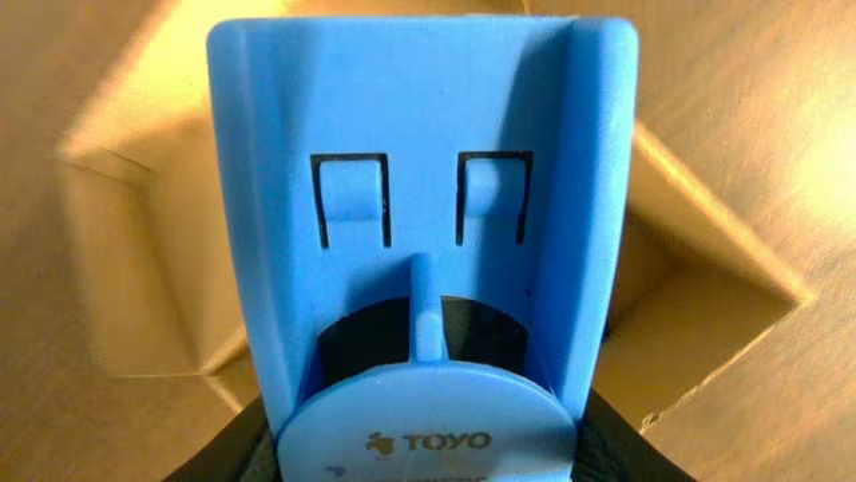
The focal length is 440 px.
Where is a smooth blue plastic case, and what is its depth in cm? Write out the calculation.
Location: (423, 134)
Edge pixels: (233, 251), (617, 247)
Apparent size = √((617 − 233)² + (251 − 247)²) = 384 px
Actual size ≈ 5.4 cm
Depth = focal length × actual size / apparent size = 440 × 5.4 / 384 = 6.2 cm
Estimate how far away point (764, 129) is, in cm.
22.5
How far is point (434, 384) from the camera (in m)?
0.064
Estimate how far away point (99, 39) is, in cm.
28.5
